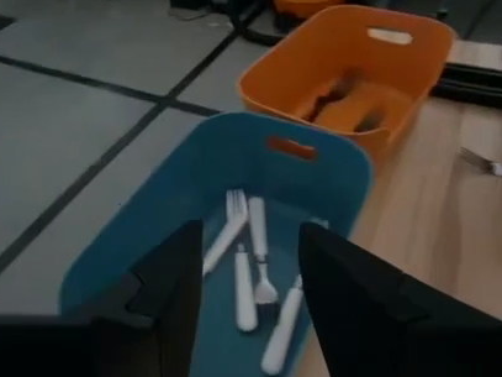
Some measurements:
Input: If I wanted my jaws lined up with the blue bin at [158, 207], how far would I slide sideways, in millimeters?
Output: left 74 mm
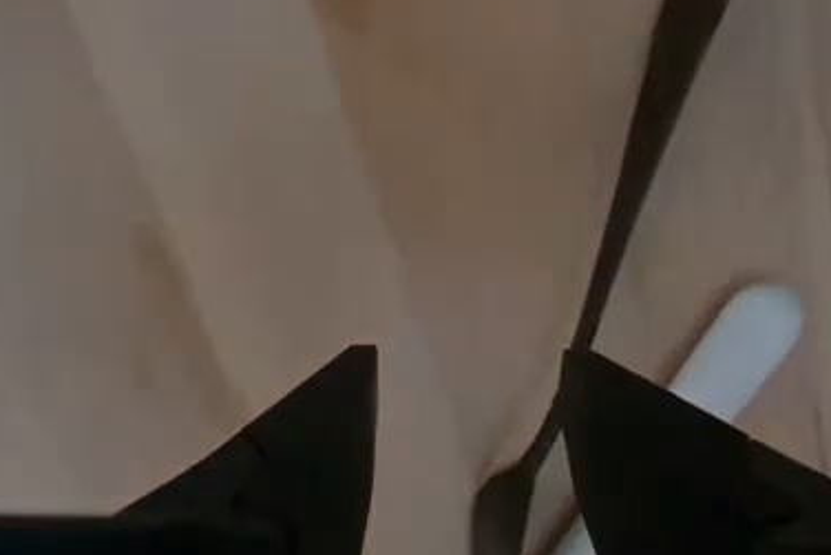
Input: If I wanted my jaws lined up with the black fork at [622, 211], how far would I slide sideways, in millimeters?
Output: right 35 mm
